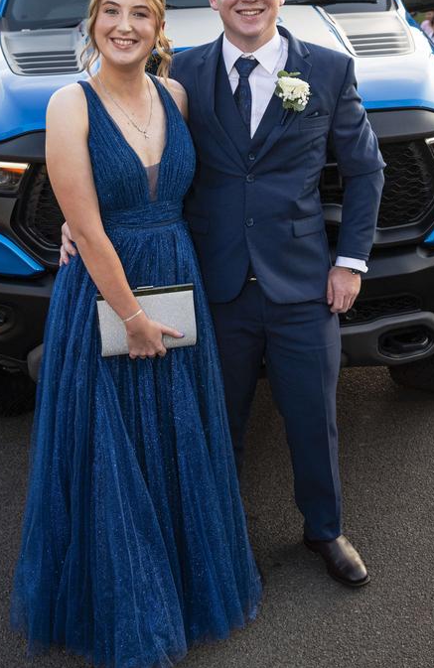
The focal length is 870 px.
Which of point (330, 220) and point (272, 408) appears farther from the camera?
point (272, 408)

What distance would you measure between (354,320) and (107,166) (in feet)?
3.54

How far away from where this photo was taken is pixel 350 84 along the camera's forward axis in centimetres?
231

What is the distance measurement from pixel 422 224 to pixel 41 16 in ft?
6.50

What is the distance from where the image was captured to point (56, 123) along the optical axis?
2043 mm

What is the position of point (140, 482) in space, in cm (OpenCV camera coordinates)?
(-20, 38, 227)

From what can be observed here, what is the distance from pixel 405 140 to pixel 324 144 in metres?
0.47

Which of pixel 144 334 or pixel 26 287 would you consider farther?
pixel 26 287

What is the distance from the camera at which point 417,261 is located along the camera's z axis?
9.10 ft

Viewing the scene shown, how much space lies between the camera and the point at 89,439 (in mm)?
2283

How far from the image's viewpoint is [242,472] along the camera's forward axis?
10.4 feet

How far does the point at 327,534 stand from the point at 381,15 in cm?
216

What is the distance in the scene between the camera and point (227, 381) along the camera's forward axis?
2567 mm

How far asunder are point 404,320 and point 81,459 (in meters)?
1.15

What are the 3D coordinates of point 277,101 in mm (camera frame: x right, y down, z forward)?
(159, -611, 2257)

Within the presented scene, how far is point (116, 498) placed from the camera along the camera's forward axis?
88.1 inches

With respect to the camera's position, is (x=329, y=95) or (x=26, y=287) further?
(x=26, y=287)

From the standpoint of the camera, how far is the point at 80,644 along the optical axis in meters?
2.38

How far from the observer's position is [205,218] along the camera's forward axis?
2373mm

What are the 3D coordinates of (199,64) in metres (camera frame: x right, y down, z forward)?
(-0.05, -0.74, 2.35)

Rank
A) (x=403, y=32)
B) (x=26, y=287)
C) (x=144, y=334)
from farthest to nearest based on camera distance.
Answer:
(x=403, y=32), (x=26, y=287), (x=144, y=334)

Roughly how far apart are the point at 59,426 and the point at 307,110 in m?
1.06

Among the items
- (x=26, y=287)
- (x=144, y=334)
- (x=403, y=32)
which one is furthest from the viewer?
(x=403, y=32)
